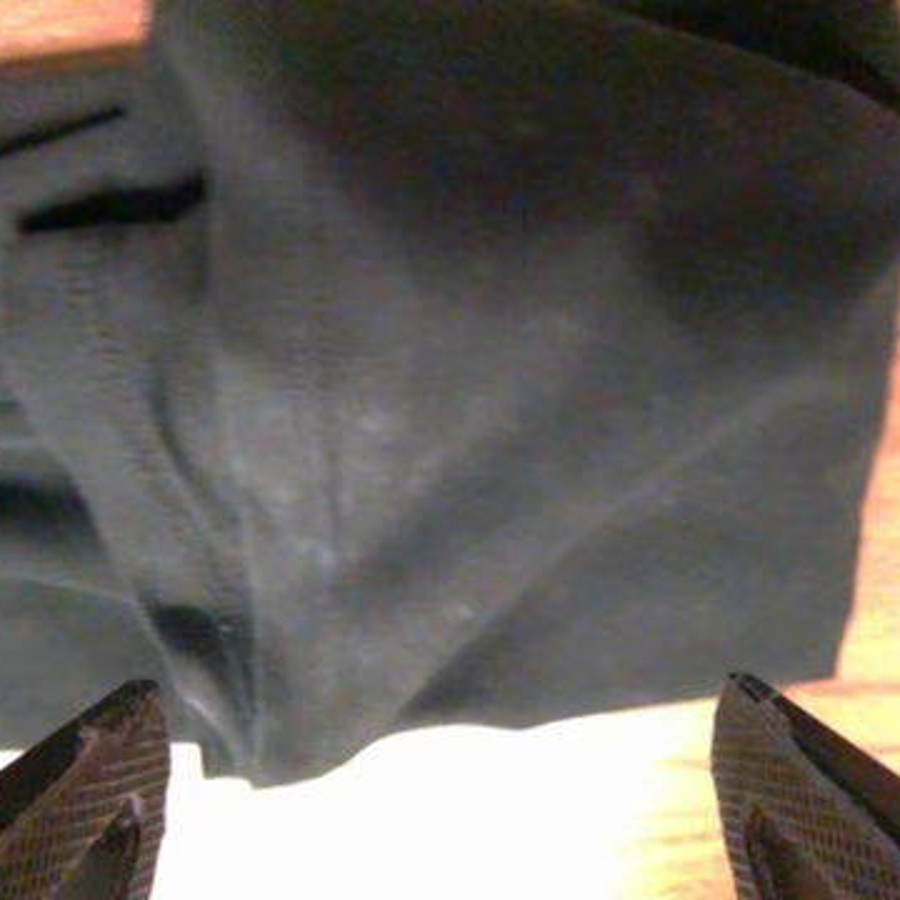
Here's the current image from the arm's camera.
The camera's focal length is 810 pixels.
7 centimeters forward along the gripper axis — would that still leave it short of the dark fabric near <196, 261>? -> Yes
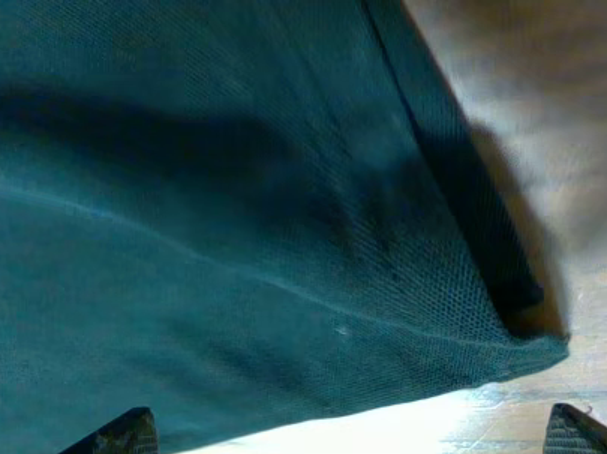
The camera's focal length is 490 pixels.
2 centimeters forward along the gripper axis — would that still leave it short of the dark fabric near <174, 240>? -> Yes
